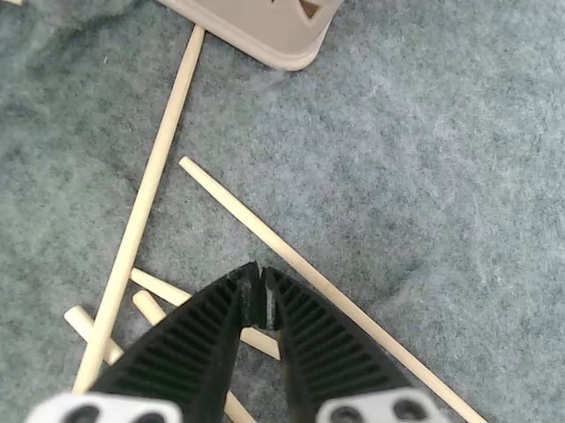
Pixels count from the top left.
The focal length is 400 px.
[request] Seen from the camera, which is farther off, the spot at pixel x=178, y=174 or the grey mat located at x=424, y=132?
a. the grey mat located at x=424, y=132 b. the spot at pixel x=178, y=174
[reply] a
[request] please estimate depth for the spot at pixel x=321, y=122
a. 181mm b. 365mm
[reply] a
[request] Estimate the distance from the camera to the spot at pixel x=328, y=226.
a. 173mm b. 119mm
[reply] a
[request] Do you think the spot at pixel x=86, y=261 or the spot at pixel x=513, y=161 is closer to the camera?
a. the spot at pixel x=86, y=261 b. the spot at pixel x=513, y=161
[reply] a
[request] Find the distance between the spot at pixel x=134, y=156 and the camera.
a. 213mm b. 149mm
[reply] b
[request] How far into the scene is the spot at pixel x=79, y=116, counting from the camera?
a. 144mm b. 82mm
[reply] a
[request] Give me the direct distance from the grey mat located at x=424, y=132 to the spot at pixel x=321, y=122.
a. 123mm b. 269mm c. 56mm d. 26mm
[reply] c
